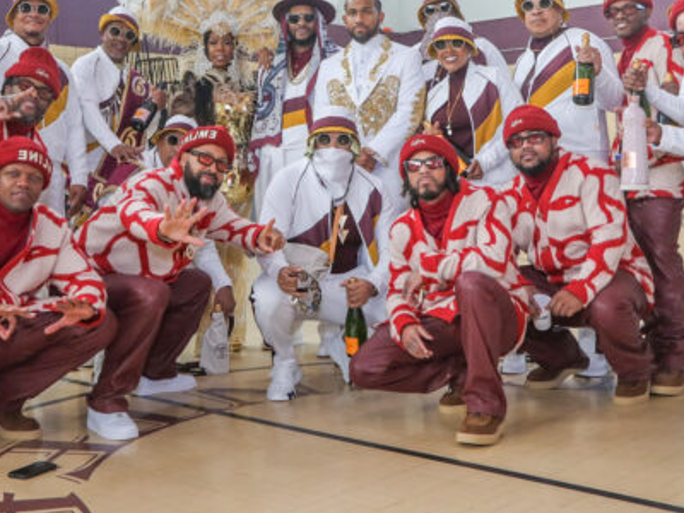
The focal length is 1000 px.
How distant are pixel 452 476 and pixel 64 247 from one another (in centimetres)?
154

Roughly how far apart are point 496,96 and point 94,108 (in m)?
1.96

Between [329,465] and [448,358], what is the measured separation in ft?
2.98

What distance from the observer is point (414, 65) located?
16.9ft

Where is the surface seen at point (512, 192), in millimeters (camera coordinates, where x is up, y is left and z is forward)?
(264, -698, 4207)

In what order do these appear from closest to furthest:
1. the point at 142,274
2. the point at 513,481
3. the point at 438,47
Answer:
the point at 513,481 → the point at 142,274 → the point at 438,47

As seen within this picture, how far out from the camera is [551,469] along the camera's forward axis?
3.19 m

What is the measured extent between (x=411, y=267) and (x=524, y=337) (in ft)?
1.94

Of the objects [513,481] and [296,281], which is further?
[296,281]

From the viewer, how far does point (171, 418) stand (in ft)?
12.7

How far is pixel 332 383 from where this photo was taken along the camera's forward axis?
4.60 metres

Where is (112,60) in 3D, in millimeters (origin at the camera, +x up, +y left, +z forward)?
(1026, 1206, 5221)

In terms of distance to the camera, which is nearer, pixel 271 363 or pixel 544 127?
pixel 544 127

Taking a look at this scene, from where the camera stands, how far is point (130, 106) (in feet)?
17.4

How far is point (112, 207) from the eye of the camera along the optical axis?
3.92m

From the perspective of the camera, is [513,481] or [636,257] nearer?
[513,481]

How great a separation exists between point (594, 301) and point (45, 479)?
7.22 ft

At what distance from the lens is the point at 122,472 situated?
3111 mm

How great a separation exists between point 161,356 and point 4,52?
171 cm

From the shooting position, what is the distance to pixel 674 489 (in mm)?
2955

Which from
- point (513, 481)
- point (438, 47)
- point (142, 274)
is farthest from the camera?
point (438, 47)

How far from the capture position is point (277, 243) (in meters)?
4.12

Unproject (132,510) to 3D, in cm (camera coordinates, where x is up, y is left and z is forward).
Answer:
(-70, 58, 274)
